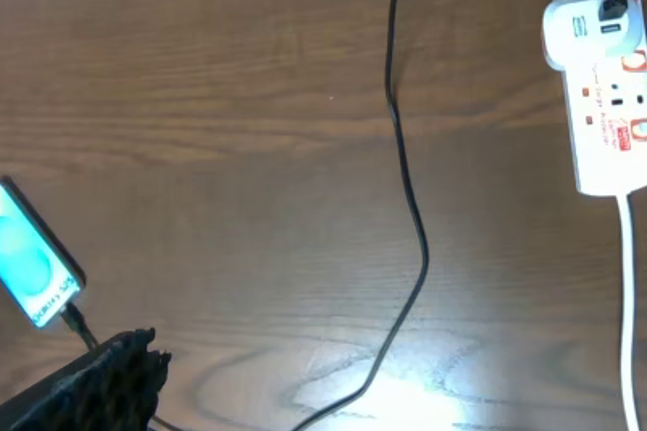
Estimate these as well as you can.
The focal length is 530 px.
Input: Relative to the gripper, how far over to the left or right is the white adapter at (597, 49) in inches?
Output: right by 5.7 inches
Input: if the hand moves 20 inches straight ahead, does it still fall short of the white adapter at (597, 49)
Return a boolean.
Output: false
